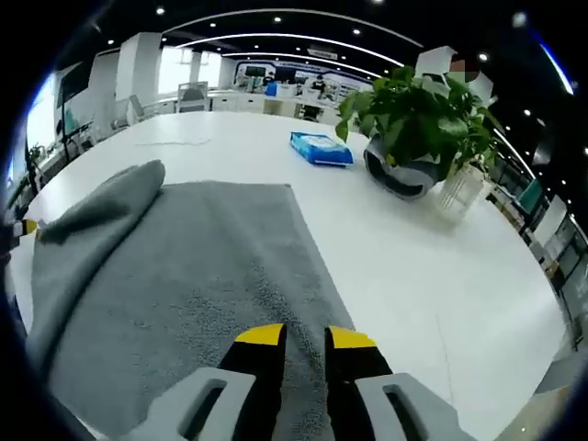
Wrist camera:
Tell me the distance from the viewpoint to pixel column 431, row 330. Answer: 0.155 m
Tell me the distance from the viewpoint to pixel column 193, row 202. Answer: 0.234 m
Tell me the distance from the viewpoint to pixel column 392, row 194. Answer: 0.380 m
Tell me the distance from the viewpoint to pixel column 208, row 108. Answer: 2.083 m
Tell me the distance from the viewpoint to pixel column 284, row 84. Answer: 2.336 m
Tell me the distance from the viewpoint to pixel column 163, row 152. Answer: 0.357 m
